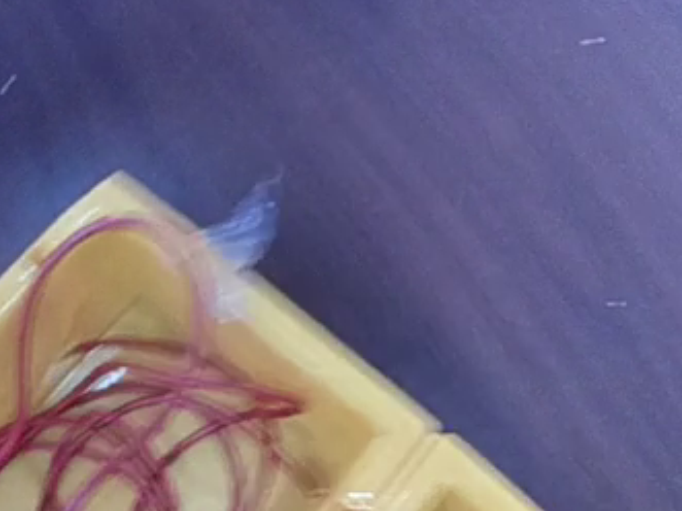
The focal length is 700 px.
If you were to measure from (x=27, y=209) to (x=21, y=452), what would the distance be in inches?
4.14

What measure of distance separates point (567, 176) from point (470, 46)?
8.5 cm

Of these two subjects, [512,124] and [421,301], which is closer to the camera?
[421,301]

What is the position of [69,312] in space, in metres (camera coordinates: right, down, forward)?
(-0.094, 0.019, 0.230)

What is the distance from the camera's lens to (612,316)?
0.31 m

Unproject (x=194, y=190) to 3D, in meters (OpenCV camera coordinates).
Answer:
(-0.062, -0.028, 0.295)

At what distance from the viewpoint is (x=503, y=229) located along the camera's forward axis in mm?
313

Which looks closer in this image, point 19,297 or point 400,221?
point 19,297

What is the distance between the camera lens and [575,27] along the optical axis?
1.244ft

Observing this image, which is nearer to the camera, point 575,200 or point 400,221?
point 400,221

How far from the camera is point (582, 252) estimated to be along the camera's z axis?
1.039ft

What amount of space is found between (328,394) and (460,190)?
15.3 cm

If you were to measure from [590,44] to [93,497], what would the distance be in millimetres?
346

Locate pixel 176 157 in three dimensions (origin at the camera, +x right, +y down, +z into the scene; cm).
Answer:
(-7.1, -4.4, 30.0)

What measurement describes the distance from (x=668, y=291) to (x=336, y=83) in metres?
0.19

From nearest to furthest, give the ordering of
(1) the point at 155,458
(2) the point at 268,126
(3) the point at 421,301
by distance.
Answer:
(1) the point at 155,458 < (3) the point at 421,301 < (2) the point at 268,126

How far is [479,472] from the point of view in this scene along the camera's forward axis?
187 mm

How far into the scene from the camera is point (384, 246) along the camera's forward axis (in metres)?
0.30

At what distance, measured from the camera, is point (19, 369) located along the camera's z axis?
0.21m

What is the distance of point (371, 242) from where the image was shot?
29.9 centimetres

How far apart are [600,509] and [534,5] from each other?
272 millimetres

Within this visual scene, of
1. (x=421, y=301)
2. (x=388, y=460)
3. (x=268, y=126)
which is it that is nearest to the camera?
(x=388, y=460)

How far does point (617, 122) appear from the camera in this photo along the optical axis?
13.97 inches
